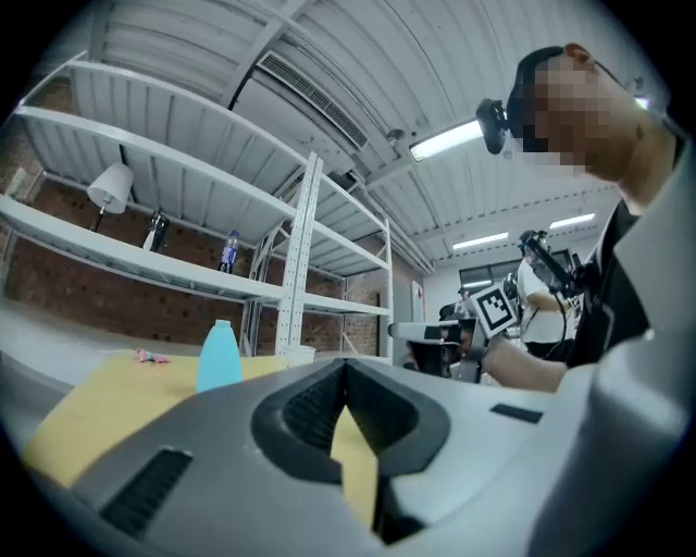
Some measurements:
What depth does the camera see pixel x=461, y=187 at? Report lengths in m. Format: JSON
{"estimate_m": 2.01}

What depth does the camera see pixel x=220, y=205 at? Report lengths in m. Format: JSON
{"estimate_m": 0.72}

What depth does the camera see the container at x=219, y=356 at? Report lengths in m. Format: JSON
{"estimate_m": 0.21}

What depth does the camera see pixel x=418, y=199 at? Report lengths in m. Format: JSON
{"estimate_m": 2.41}

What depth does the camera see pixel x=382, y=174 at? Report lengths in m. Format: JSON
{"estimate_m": 1.89}

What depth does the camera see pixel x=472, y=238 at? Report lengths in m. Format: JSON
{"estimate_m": 3.25}

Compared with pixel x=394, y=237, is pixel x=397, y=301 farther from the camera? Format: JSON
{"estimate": false}

